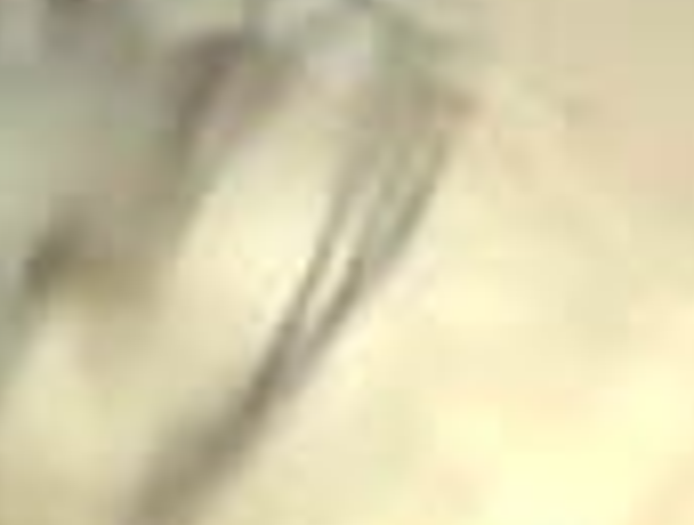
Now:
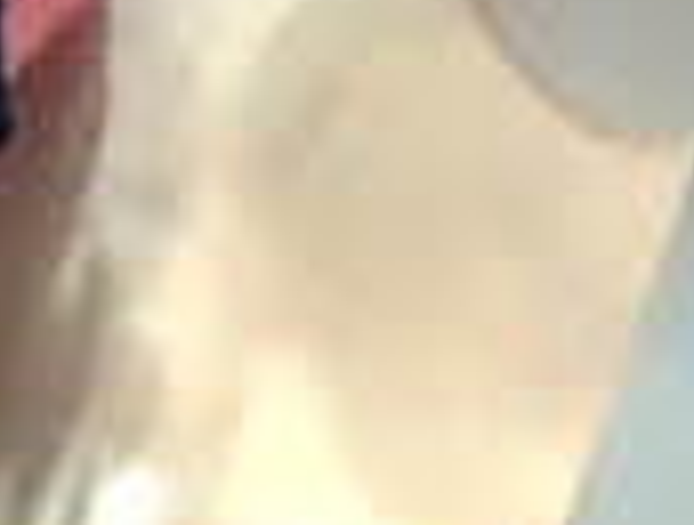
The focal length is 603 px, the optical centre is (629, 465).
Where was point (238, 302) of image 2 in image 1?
out of view
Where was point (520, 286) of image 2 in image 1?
out of view
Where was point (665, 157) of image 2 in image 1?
out of view
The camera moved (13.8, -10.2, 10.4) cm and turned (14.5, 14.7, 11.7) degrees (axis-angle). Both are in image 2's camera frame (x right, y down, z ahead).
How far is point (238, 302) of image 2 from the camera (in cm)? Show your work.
Match in image 1: out of view, so can't triangulate
Depth by eye ≈ 16.5 cm
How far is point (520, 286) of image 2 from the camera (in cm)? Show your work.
Match in image 1: out of view, so can't triangulate
Depth by eye ≈ 23.9 cm
